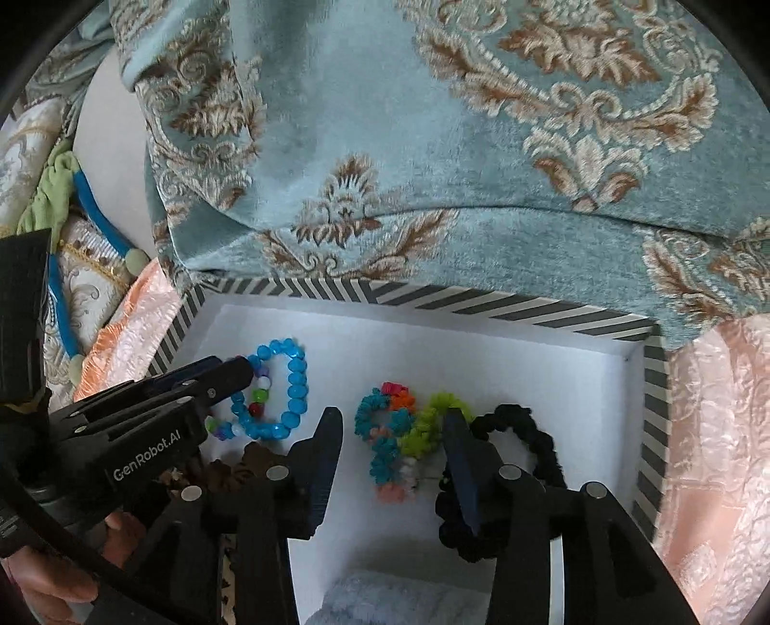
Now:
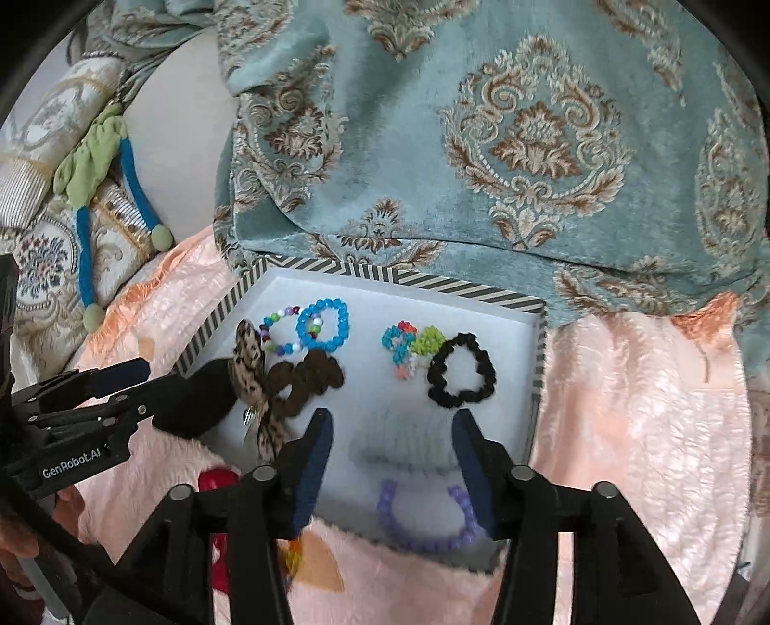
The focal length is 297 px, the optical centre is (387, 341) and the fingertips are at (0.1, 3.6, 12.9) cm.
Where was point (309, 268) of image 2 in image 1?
[248, 291]
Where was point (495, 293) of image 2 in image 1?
[559, 312]
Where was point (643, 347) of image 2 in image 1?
out of view
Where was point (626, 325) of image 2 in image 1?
[751, 342]
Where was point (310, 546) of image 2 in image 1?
out of view
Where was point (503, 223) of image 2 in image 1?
[551, 165]
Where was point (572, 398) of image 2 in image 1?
[689, 516]
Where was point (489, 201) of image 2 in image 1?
[519, 129]
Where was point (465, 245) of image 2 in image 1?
[490, 212]
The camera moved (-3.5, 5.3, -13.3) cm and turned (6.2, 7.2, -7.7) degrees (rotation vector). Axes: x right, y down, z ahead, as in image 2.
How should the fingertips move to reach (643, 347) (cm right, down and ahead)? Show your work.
Match in image 1: out of view, so can't triangulate
Depth by eye: about 20.5 cm
Right of the camera: about 24.4 cm
Down from the camera: about 0.6 cm
From the fingertips = (right, down, depth) - fingertips = (24.4, 0.6, 20.5) - (0.1, 3.6, 12.9) = (24.3, -3.0, 7.6) cm
Between the fingers? no
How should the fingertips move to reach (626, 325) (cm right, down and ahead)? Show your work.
Match in image 1: (751, 342)
Lens distortion: too large to triangulate
Depth by eye: about 22.8 cm
Right of the camera: about 24.0 cm
Down from the camera: about -1.6 cm
From the fingertips = (right, down, depth) - fingertips = (24.0, -1.6, 22.8) - (0.1, 3.6, 12.9) = (23.9, -5.2, 9.9) cm
Between the fingers? no
